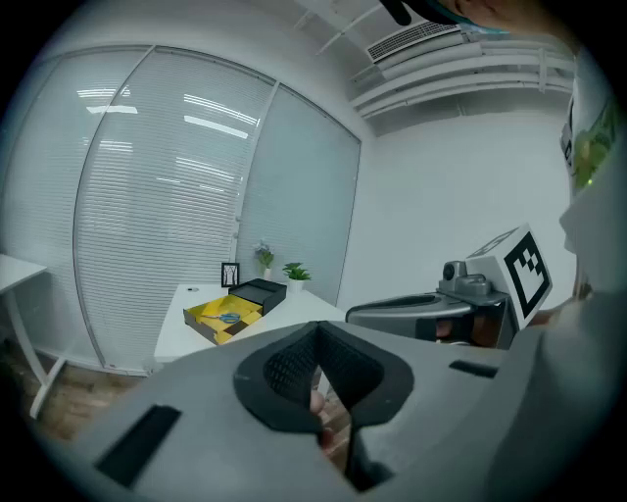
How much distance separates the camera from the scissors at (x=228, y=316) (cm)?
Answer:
~52.9 cm
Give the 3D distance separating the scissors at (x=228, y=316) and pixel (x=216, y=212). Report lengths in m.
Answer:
~0.645 m
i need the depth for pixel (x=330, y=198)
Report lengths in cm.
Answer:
~136.9 cm
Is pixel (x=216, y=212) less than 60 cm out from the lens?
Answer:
nope
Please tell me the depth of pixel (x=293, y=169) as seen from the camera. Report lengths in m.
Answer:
~1.103 m
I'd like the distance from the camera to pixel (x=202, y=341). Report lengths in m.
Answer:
~0.366 m
